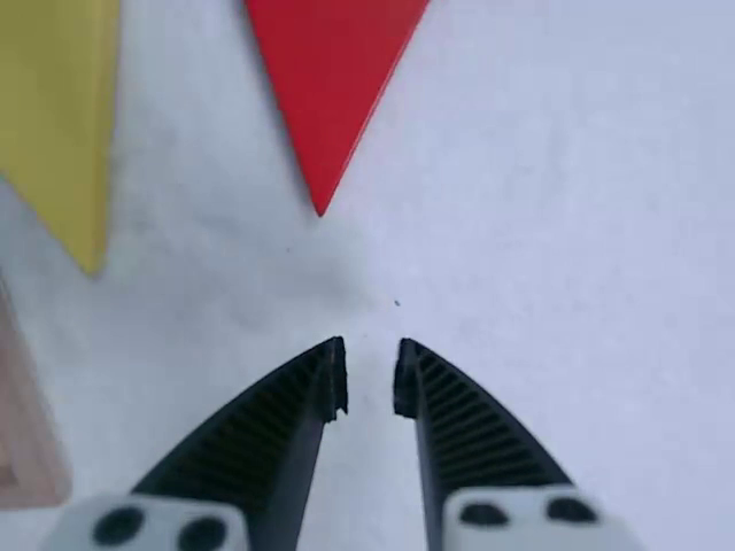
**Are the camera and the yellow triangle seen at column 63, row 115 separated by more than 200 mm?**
Nope

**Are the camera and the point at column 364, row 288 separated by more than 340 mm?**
Nope

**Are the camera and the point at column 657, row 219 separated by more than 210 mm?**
Nope

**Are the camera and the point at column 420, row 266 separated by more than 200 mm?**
Nope

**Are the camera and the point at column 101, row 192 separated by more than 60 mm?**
Yep

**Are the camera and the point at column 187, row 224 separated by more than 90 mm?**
Yep

